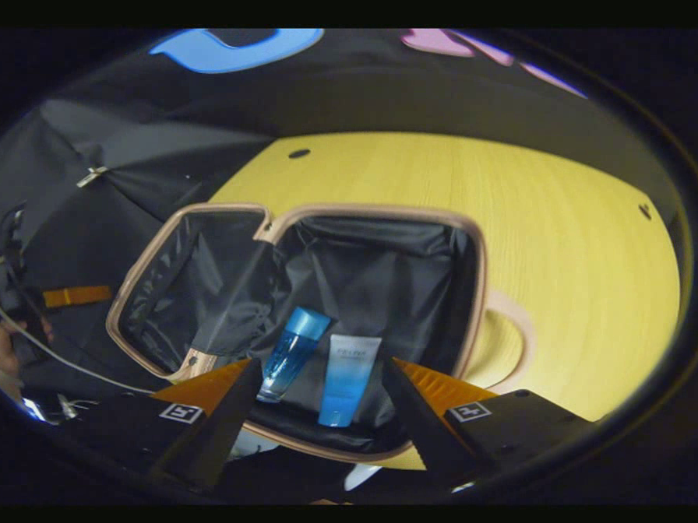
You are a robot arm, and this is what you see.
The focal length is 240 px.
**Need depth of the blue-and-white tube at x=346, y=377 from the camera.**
8.4in

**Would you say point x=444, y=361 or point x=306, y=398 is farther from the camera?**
point x=306, y=398

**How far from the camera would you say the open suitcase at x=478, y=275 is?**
7.8in

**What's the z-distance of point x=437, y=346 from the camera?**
8.4in

